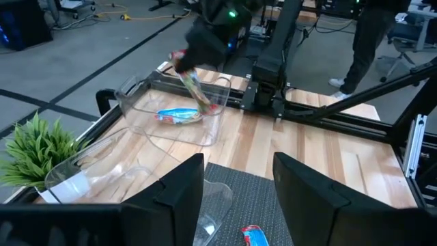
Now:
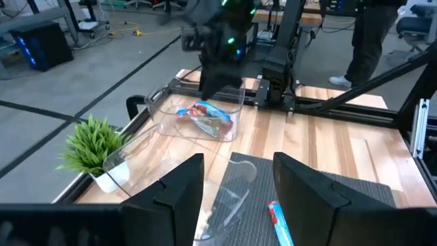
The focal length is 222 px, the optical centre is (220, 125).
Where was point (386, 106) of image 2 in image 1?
[378, 118]
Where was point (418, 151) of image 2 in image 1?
[411, 170]
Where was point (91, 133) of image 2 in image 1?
[34, 139]
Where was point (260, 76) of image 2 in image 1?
[249, 76]
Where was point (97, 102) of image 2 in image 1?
[77, 89]
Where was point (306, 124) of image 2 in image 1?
[295, 133]
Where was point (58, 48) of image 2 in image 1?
[36, 27]
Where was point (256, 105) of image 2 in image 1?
[242, 108]
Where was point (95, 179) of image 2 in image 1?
[40, 194]
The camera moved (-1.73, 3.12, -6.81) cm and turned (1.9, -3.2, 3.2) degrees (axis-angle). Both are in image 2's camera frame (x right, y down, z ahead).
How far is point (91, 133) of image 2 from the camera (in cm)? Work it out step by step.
Same point in image 1: (34, 139)
Lens distortion: small
Without the rotation = (34, 139) rotated by (-1.9, 3.2, -3.2) degrees = (55, 155)
Disparity in x = 55 - 91 = -36 px
Pixels from centre = 55 - 220 = -165 px
Depth = (focal length * move right - pixels from centre * move ahead) / disparity = (222 * (-1.73) - (-165) * (-6.81)) / (-36) = (-384.06 - 1123.65) / (-36) = -1507.71 / (-36) = 41.9 cm
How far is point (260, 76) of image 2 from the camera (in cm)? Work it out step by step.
Same point in image 1: (249, 76)
Lens distortion: small
Without the rotation = (249, 76) rotated by (-1.9, 3.2, -3.2) degrees = (259, 81)
Disparity in y = 81 - 76 = 5 px, too small to triangulate
Depth ~ 87.0 cm
